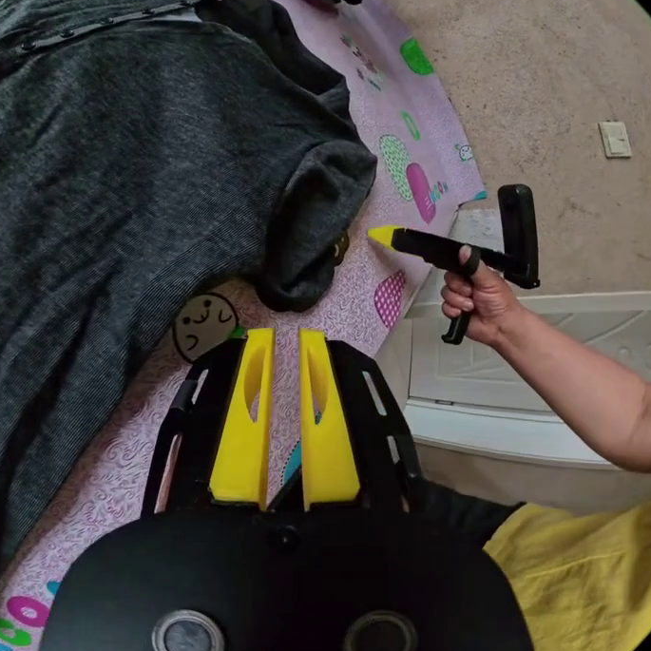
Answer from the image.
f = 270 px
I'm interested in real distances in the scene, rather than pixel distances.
- pixel (74, 463) to pixel (195, 466) straight line: 11.5cm
- depth of pixel (232, 103): 17.9cm
- further back: pixel (74, 463) or pixel (340, 477): pixel (74, 463)
- farther item, pixel (195, 466) vs pixel (199, 145): pixel (199, 145)
- depth reading for pixel (278, 377): 21.7cm
- measured depth of pixel (481, 144): 64.4cm
